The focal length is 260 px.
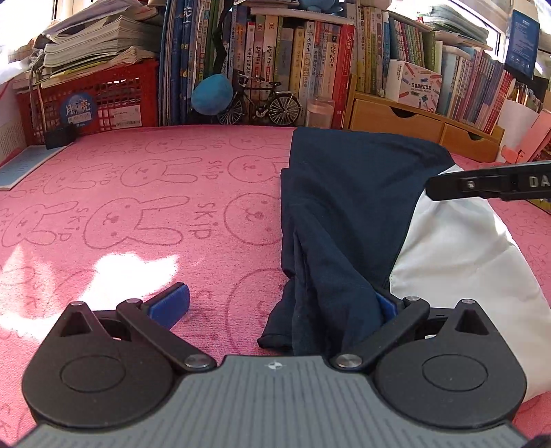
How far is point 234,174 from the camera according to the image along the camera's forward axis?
29.4 cm

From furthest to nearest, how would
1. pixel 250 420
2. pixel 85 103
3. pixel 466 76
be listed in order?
pixel 466 76
pixel 85 103
pixel 250 420

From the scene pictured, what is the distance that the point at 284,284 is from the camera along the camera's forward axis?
0.173 meters

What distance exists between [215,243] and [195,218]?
0.130 feet

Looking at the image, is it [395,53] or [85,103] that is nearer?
[85,103]

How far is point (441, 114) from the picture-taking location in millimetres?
476

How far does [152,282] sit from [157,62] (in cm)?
39.6

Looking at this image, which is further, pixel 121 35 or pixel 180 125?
pixel 180 125

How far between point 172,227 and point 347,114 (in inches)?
16.44

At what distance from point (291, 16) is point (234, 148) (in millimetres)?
294

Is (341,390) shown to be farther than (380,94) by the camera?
No

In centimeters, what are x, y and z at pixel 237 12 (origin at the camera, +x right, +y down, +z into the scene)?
(-6.8, -38.8, 35.1)

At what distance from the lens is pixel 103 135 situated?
39.5cm

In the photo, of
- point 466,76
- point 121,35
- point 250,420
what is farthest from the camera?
point 466,76

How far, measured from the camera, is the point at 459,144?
19.66 inches

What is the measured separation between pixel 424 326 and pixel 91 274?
0.209 meters

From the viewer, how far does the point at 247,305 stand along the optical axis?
156 millimetres

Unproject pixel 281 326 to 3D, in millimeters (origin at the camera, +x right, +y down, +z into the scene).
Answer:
(4, 58, 136)

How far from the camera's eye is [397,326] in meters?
0.072

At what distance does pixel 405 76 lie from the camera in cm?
41.3

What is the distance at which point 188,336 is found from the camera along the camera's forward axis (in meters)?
0.133

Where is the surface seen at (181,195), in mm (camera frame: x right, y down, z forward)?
(-96, -29, 250)

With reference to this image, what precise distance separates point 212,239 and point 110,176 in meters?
0.185
